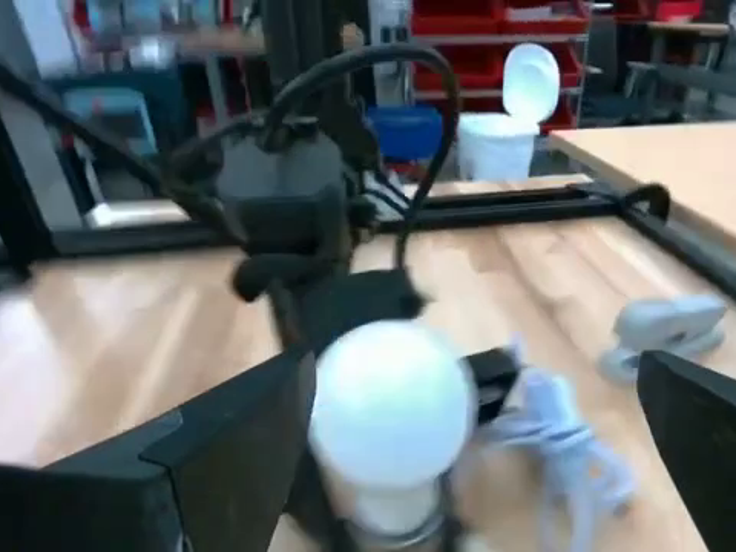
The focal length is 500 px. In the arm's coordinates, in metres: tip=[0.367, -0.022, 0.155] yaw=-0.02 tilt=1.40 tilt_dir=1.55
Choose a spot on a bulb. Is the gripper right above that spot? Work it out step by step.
Bulb: at (394, 397)
Going straight down, the gripper lands: below the picture
Error right in the picture ≈ -0.022 m
Error up in the picture ≈ 0.029 m
Picture right, in the arm's axes = (cos(yaw), sin(yaw)) = (cos(-0.02), sin(-0.02)) = (1.000, -0.020)
Picture up, in the arm's axes = (-sin(yaw), cos(yaw)) = (0.020, 1.000)
Move = error right * picture right + error up * picture up = -0.022 * (1.000, -0.020) + 0.029 * (0.020, 1.000) = (-0.021, 0.029) m
Goal = tip + move = (0.367, -0.022) + (-0.021, 0.029) = (0.346, 0.007) m
Length of the move = sqrt((-0.021)^2 + 0.029^2) = 0.036 m
Lined up (within 0.02 m)? 0.036 >= 0.02, so no
